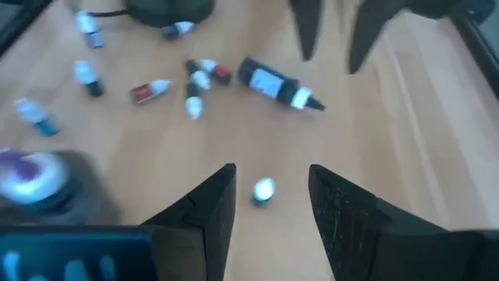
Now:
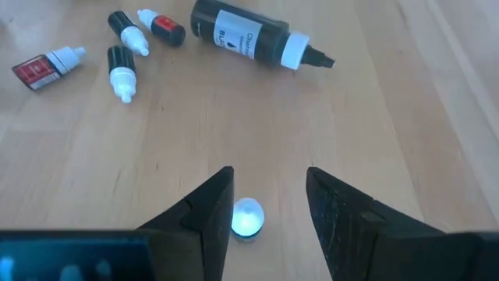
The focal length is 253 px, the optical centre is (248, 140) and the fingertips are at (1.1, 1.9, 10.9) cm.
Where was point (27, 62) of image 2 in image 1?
[138, 88]
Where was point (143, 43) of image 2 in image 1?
[206, 82]
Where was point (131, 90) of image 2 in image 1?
[199, 112]
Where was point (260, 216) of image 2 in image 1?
[272, 187]
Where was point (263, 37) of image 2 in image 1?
[283, 88]
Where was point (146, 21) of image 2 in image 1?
[208, 67]
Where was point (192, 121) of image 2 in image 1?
[233, 134]
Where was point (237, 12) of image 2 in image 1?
[269, 71]
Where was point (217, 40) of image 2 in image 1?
[253, 85]
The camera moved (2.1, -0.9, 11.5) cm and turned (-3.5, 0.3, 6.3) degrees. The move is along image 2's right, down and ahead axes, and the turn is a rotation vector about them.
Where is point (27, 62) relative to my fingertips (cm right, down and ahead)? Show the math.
Match in image 1: (138, 88)
Lens distortion: small
Without the rotation = (138, 88) rotated by (3.5, -0.3, -6.3) degrees = (129, 84)
Disparity in x = 129 - 27 = 102 px
Pixels from centre = 129 - 248 = -119 px
Depth = (focal length * move right - pixels from centre * move ahead) / disparity = (253 * 2.1 - (-119) * 11.5) / 102 = (531.3 - (-1368.5)) / 102 = 1899.8 / 102 = 18.6 cm
Right of the camera ≈ -16.4 cm
Down from the camera ≈ -5.8 cm
From the fingertips = (right, down, depth) - fingertips = (-16.4, -5.8, 18.6) - (1.1, 1.9, 10.9) = (-17.5, -7.7, 7.7) cm
If I closed now, would that point be between the fingertips? no
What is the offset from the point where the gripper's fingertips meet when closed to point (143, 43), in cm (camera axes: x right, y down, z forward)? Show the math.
Match in image 1: (206, 82)
Lens distortion: small
Without the rotation = (206, 82) rotated by (3.5, -0.3, -6.3) degrees = (197, 71)
Disparity in x = 197 - 143 = 54 px
Pixels from centre = 197 - 248 = -51 px
Depth = (focal length * move right - pixels from centre * move ahead) / disparity = (253 * 2.1 - (-51) * 11.5) / 54 = (531.3 - (-586.5)) / 54 = 1117.8 / 54 = 20.7 cm
Right of the camera = (x - centre x) * depth / focal length = (143 - 248) * 20.7 / 253 = -8.6 cm
Down from the camera = (y - centre y) * depth / focal length = (43 - 140) * 20.7 / 253 = -7.9 cm
From the fingertips = (right, down, depth) - fingertips = (-8.6, -7.9, 20.7) - (1.1, 1.9, 10.9) = (-9.7, -9.8, 9.8) cm
If I closed now, would that point be between the fingertips? no
